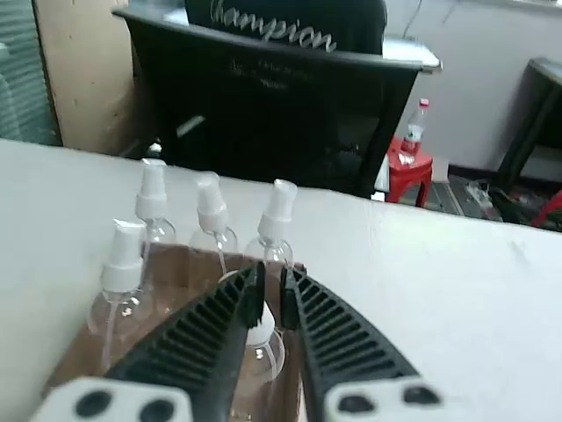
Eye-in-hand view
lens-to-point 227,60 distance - 60.6 centimeters
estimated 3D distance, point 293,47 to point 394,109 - 17.6 centimeters
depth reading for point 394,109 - 60.2 centimeters
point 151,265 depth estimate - 31.2 centimeters
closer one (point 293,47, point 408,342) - Point 408,342
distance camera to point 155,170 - 28.1 centimeters
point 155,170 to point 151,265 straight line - 7.9 centimeters
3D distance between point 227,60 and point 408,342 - 47.1 centimeters
